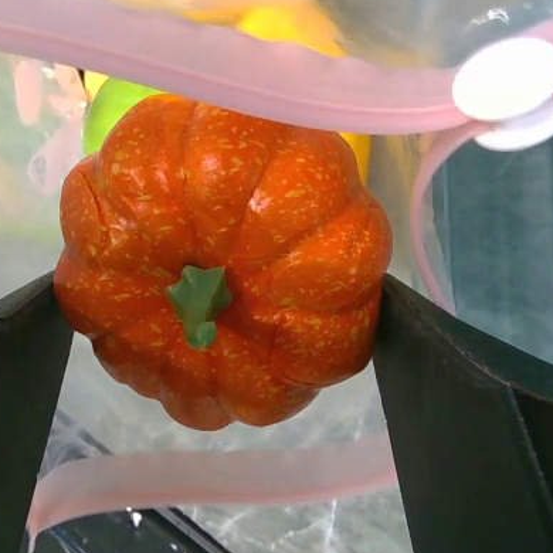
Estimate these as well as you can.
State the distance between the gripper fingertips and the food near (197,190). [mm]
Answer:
Around 48 mm.
